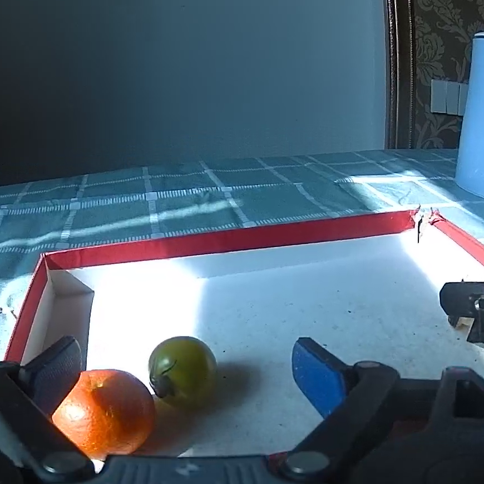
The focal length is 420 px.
In an upside-down mirrored copy of this picture, flipped only top to bottom, which half holds the orange at column 104, row 411: left or right? -> Left.
Supposing the image were spun a quarter turn four times, would the green round fruit at column 182, row 373 lie to the left or right of the orange at column 104, row 411? -> Right.
